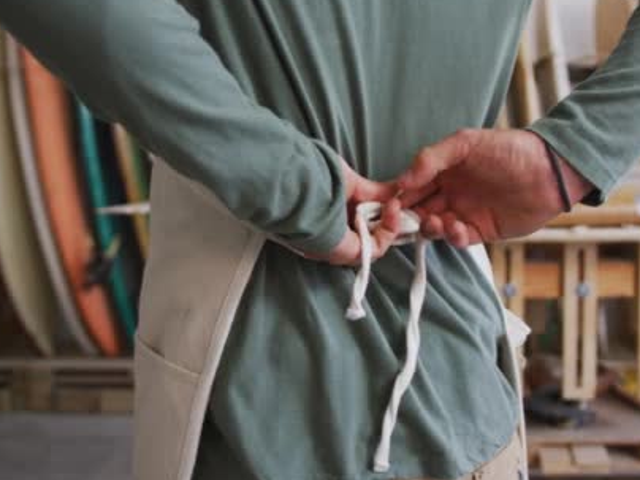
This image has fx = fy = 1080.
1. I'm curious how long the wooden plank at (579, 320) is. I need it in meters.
~0.4 meters
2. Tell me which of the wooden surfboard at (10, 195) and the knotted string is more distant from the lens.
the wooden surfboard
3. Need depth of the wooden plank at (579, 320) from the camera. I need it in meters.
~3.1 meters
